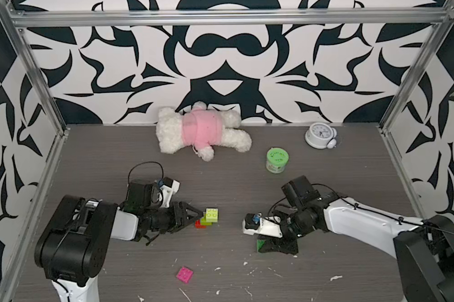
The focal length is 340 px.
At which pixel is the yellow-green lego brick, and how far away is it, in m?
(211, 216), 0.938 m
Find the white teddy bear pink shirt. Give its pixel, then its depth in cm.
(202, 129), 109.9 cm
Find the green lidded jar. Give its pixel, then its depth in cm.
(277, 157), 108.5 cm
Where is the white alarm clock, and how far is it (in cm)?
(320, 135), 116.0 cm
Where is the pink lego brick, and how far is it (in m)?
(184, 274), 0.871 m
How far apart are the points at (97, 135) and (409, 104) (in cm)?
108.1
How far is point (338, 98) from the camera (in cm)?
119.8
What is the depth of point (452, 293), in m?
0.470
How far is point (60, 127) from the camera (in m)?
1.248
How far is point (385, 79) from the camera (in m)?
1.144
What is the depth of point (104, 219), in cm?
56.1
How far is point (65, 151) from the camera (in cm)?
119.8
